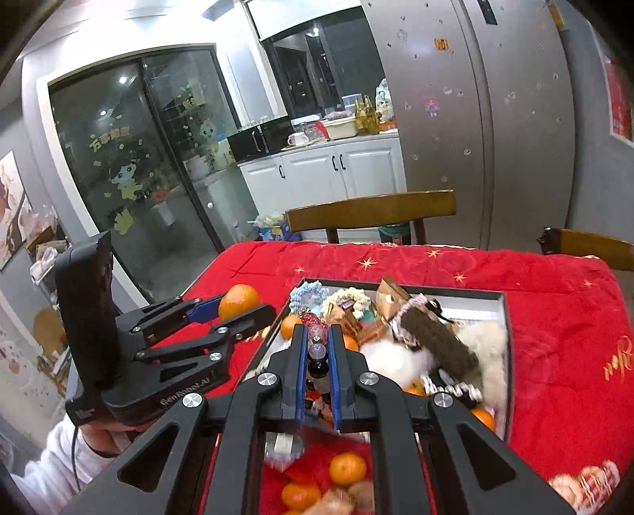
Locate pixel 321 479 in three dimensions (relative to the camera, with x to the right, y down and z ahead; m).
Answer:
(0.005, 0.223, 0.189)

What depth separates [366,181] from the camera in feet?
5.431

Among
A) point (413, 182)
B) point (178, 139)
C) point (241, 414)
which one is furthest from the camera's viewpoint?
point (178, 139)

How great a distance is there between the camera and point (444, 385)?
0.611 feet

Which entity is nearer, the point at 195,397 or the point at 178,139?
the point at 195,397

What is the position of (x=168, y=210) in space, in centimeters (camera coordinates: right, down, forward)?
(-107.0, -42.8, 149.2)

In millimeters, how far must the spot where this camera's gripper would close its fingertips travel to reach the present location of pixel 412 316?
161

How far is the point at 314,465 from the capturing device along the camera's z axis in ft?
0.668

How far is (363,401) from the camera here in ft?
0.240

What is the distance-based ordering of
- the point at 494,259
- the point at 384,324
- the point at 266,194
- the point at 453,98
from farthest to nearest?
the point at 266,194, the point at 453,98, the point at 494,259, the point at 384,324

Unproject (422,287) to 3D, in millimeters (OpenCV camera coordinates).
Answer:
(146, 25, 315)

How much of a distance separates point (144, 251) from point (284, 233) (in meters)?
1.109

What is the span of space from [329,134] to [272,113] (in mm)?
619

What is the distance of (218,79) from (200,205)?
1210mm

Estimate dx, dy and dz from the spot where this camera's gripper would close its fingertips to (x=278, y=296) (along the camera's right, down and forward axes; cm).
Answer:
(-7.2, 1.2, 31.3)

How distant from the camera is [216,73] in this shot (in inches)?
59.30

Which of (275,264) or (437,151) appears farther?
(437,151)

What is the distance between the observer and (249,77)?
1.572m

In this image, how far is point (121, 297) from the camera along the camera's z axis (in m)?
1.134

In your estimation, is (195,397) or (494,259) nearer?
(195,397)

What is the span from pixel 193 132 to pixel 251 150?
51.3 centimetres

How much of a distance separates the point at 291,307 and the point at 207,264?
5.738 feet

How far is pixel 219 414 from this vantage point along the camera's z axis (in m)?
0.066

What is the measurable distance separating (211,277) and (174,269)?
52.08 inches

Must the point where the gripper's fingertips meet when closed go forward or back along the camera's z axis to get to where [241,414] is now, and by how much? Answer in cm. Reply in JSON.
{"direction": "back", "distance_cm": 6.8}

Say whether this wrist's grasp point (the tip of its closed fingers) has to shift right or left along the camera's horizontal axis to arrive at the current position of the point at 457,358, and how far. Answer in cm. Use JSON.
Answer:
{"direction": "right", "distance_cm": 13.0}

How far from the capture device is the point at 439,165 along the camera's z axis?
36.94 inches
